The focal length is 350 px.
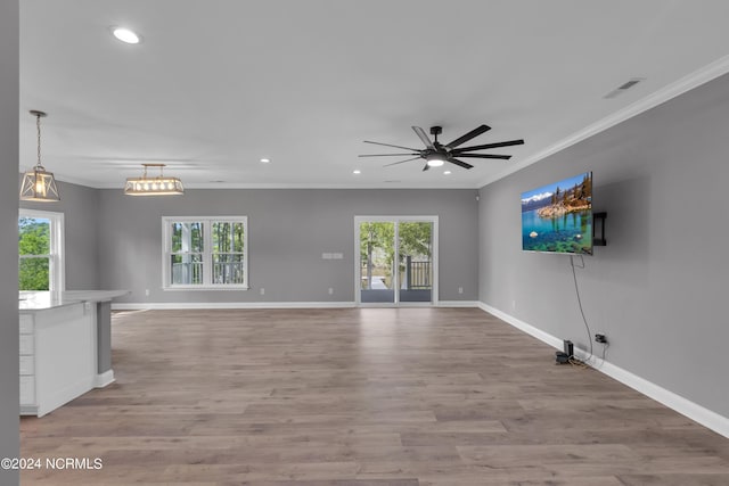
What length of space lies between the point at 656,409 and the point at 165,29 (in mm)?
4619

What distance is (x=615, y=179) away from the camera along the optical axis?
11.9 ft

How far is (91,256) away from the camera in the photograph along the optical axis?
24.1ft

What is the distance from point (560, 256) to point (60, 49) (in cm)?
531

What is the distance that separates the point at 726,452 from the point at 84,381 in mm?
5211

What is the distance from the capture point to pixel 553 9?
6.37 feet

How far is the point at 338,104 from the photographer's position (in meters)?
3.21

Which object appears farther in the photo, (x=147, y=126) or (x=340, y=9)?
(x=147, y=126)

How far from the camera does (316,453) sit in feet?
7.68

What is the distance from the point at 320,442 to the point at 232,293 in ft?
18.9

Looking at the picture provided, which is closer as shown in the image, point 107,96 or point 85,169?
point 107,96

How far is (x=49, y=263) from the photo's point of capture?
6500 millimetres

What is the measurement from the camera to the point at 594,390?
329 centimetres

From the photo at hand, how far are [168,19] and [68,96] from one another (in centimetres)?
176

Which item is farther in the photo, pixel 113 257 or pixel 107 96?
pixel 113 257

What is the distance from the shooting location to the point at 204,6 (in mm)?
1899

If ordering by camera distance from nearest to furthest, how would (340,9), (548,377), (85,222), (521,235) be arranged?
1. (340,9)
2. (548,377)
3. (521,235)
4. (85,222)

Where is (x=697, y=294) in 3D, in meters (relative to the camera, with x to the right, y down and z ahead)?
(2.65, 0.41, 2.76)

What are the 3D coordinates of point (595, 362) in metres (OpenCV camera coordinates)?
(2.58, 1.34, 3.88)

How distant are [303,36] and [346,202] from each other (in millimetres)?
5520

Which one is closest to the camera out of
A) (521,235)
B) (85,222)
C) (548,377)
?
(548,377)

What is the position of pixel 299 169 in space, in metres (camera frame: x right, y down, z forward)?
(-1.14, -1.29, 6.03)

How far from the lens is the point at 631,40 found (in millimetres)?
2221
